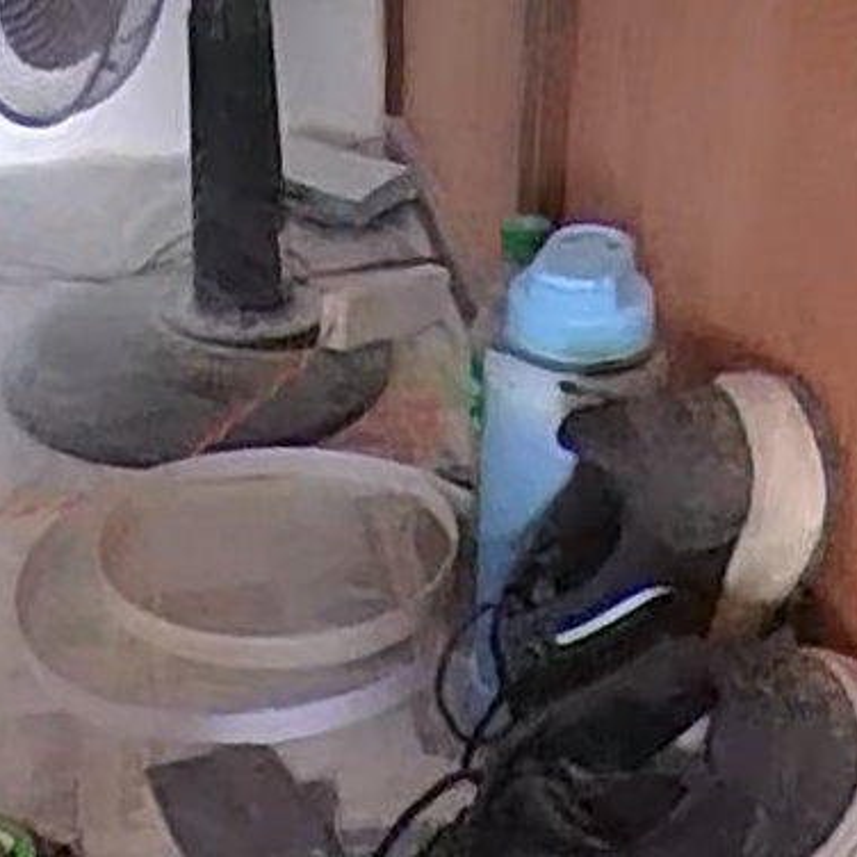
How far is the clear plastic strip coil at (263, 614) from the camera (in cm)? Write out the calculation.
Endpoints: (14, 598), (449, 598)
Actual size ~ 26.7 cm
Size in the image = 449 - 14 = 435 px
Focal length ~ 1550 px
Distance from the camera = focal length * actual size / size in the image = 1550 * 26.7 / 435 = 95.1 cm
